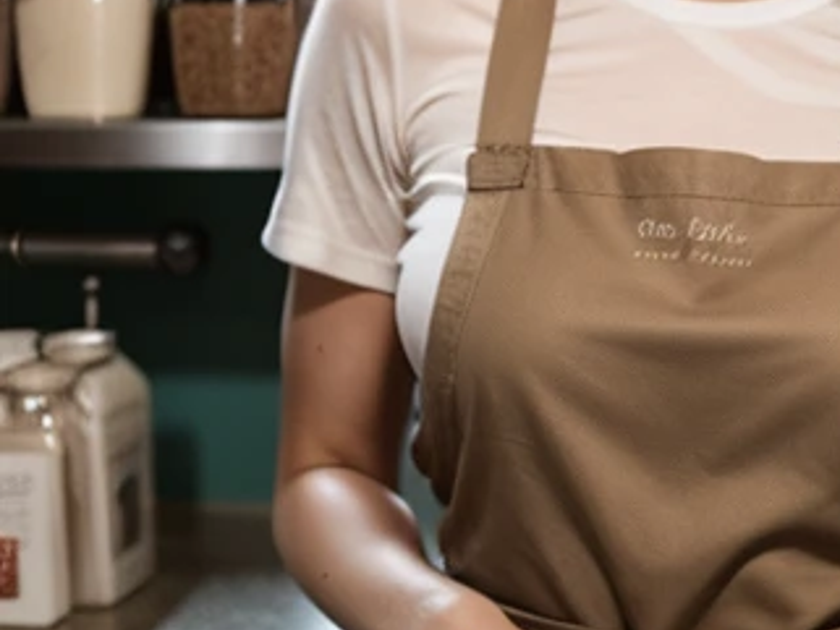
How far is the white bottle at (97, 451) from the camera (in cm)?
176.4
